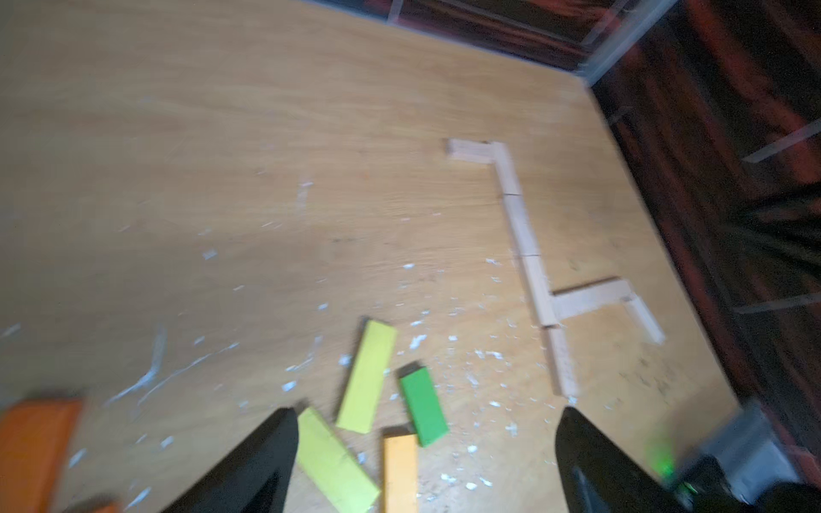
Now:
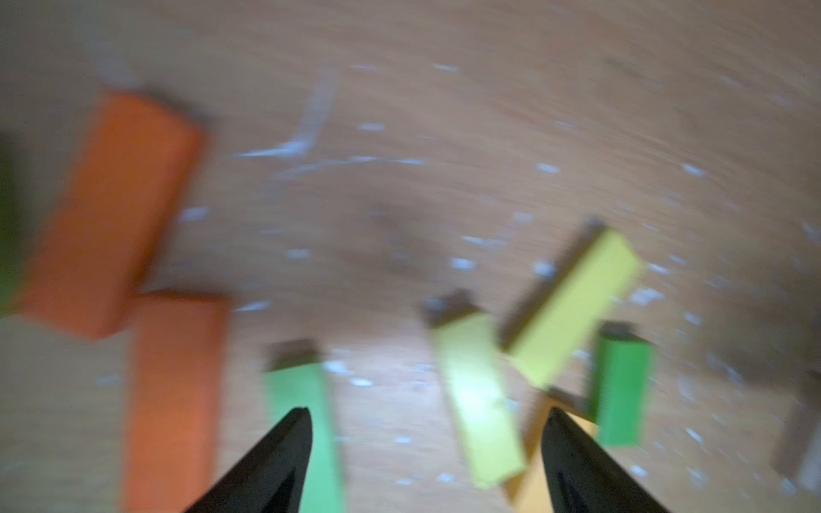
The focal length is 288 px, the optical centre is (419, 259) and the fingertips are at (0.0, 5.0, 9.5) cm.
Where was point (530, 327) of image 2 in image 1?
[344, 399]
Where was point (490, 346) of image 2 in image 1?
[324, 426]
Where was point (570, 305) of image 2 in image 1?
[363, 372]
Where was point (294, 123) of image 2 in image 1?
[147, 362]
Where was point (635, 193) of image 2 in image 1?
[381, 292]
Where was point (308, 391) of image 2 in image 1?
out of view
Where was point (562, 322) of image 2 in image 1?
[363, 385]
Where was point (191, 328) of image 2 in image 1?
out of view
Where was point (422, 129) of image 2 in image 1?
[233, 325]
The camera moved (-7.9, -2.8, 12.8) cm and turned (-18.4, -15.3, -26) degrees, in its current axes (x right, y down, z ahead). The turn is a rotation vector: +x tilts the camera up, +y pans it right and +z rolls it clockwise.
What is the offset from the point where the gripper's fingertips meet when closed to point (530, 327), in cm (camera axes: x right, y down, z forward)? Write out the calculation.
In image 1: (344, 399)
Lens distortion: small
Corrected for the turn = (344, 399) rotated by (18.4, 15.3, 26) degrees = (396, 271)
Shift in x = 396 - 530 = -134 px
Pixels from centre = 396 - 419 = -23 px
Depth = (focal length * move right - pixels from centre * move ahead) / shift = (288 * (-7.9) - (-23) * 12.8) / (-134) = (-2275.2 - (-294.4)) / (-134) = -1980.8 / (-134) = 14.8 cm
Right of the camera: about 5.7 cm
Down from the camera: about 3.3 cm
From the fingertips = (right, down, depth) - fingertips = (5.7, 3.3, 14.8) - (0.0, 5.0, 9.5) = (5.7, -1.7, 5.3) cm
Is that point where the fingertips would close? no
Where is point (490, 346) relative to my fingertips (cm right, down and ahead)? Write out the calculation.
In image 1: (324, 426)
Lens distortion: small
Corrected for the turn = (324, 426) rotated by (18.4, 15.3, 26) degrees = (373, 282)
Shift in x = 373 - 490 = -117 px
Pixels from centre = 373 - 419 = -46 px
Depth = (focal length * move right - pixels from centre * move ahead) / shift = (288 * (-7.9) - (-46) * 12.8) / (-117) = (-2275.2 - (-588.8)) / (-117) = -1686.4 / (-117) = 14.4 cm
Right of the camera: about 3.6 cm
Down from the camera: about 4.1 cm
From the fingertips = (right, down, depth) - fingertips = (3.6, 4.1, 14.4) - (0.0, 5.0, 9.5) = (3.6, -0.9, 4.9) cm
Is that point where the fingertips would close? no
